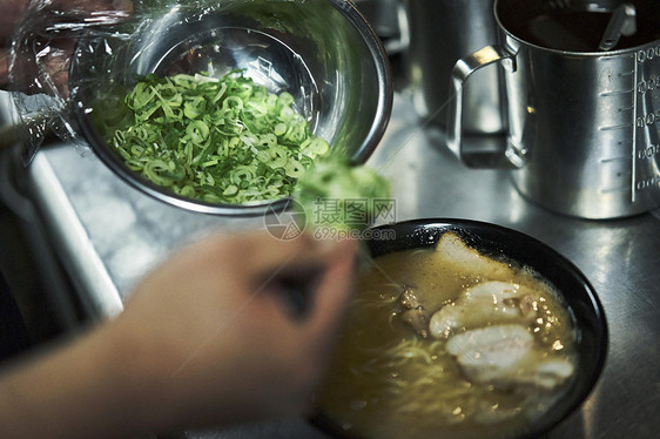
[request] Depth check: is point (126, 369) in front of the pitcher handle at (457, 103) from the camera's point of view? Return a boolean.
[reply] True
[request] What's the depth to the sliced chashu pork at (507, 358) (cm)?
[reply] Roughly 73.8 cm.
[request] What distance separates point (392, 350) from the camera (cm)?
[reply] Its depth is about 76.7 cm.
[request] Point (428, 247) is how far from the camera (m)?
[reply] It's 0.819 m away.
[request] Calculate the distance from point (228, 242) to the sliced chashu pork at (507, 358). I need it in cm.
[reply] 20.9 cm or so.
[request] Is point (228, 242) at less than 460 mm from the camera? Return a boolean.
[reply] False
